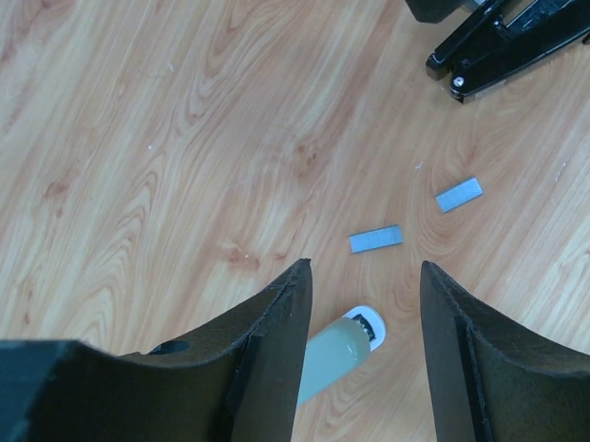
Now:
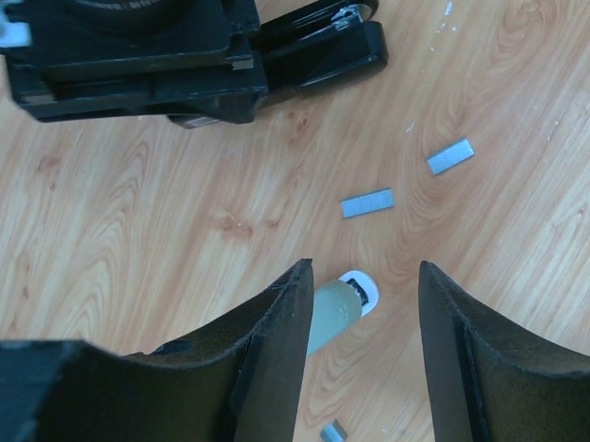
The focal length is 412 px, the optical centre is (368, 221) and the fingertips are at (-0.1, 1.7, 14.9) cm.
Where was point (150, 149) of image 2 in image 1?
[159, 179]
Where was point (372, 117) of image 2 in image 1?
[382, 153]
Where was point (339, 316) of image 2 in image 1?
[347, 354]
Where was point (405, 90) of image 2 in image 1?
[415, 128]
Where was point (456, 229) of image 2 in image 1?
[464, 266]
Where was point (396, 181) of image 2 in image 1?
[404, 218]
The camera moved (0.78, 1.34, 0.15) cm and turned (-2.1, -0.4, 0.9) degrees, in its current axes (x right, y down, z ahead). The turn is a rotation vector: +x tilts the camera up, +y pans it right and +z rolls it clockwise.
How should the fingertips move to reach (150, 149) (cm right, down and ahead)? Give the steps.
In image 1: (159, 179)
Lens distortion: small
With the camera's turn undone = (159, 179) rotated by (2.1, 0.4, -0.9) degrees = (161, 167)
Disparity in y = 167 - 149 = 18 px
Pixels from centre = 167 - 221 = -54 px
Depth = (focal length * move down - pixels from centre * move ahead) / disparity = (412 * 1.34 - (-54) * 0.15) / 18 = (552.08 - (-8.1)) / 18 = 560.18 / 18 = 31.1 cm
Right of the camera: about -16.6 cm
Down from the camera: about -5.5 cm
From the fingertips = (right, down, depth) - fingertips = (-16.6, -5.5, 31.1) - (-0.1, 1.7, 14.9) = (-16.5, -7.2, 16.2) cm
Between the fingers? no
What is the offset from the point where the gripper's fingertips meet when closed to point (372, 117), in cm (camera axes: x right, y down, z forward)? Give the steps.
In image 1: (382, 153)
Lens distortion: small
With the camera's turn undone = (382, 153) rotated by (2.1, 0.4, -0.9) degrees = (384, 137)
Disparity in y = 137 - 117 = 20 px
Pixels from centre = 137 - 221 = -84 px
Depth = (focal length * move down - pixels from centre * move ahead) / disparity = (412 * 1.34 - (-84) * 0.15) / 20 = (552.08 - (-12.6)) / 20 = 564.68 / 20 = 28.2 cm
Right of the camera = (x - centre x) * depth / focal length = (372 - 368) * 28.2 / 412 = 0.3 cm
Down from the camera = (y - centre y) * depth / focal length = (117 - 221) * 28.2 / 412 = -7.1 cm
From the fingertips = (right, down, depth) - fingertips = (0.3, -7.1, 28.2) - (-0.1, 1.7, 14.9) = (0.4, -8.8, 13.3) cm
Between the fingers? no
